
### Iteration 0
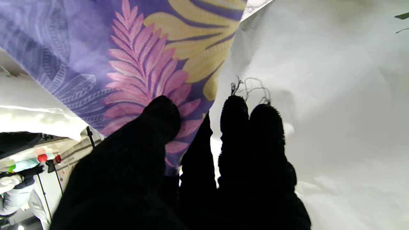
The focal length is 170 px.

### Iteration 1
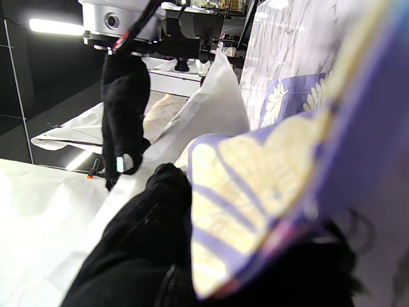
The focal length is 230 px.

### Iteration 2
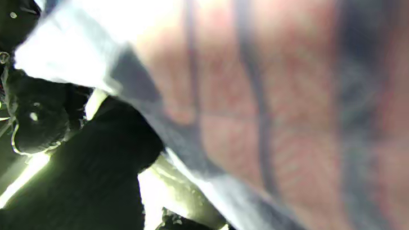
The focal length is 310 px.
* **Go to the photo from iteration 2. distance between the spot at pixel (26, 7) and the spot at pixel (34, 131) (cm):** 12.9
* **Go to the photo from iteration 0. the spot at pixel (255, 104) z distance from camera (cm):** 67.4
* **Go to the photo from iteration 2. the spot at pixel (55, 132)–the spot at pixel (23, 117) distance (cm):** 1.6
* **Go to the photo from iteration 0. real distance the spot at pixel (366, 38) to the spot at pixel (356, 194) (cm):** 42.4
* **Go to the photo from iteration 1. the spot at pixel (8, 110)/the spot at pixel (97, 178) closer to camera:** spot at pixel (97, 178)
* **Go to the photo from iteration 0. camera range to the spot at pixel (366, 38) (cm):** 46.9
